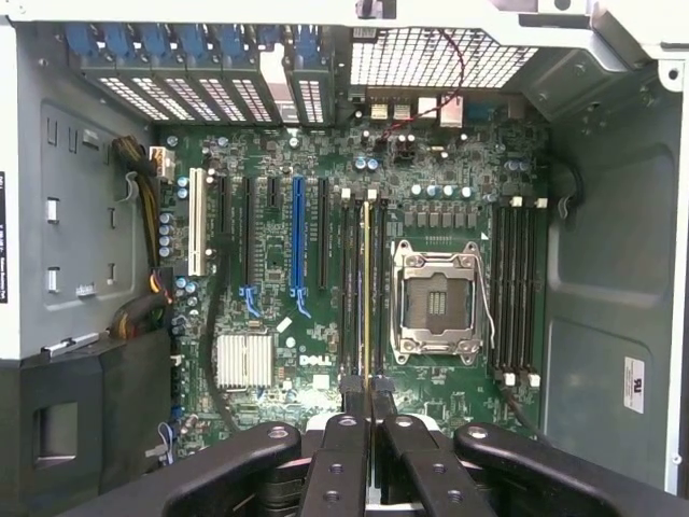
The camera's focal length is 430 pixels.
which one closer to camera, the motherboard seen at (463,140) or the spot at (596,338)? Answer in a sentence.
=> Comparing the motherboard seen at (463,140) with the spot at (596,338), the nearer to the camera is the spot at (596,338).
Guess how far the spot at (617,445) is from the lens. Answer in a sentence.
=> Seen from the camera, the spot at (617,445) lies at a depth of 0.261 m.
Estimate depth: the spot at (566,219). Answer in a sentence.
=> Looking through the camera, the spot at (566,219) is about 0.332 m away.
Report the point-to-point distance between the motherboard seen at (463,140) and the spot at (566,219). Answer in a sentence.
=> A string stretched from the motherboard seen at (463,140) to the spot at (566,219) would measure 0.103 m.
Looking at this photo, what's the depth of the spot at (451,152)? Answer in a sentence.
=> The camera is separated from the spot at (451,152) by 0.350 m.
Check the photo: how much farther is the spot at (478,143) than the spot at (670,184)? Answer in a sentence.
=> Relative to the spot at (670,184), the spot at (478,143) is further back by 0.131 m.
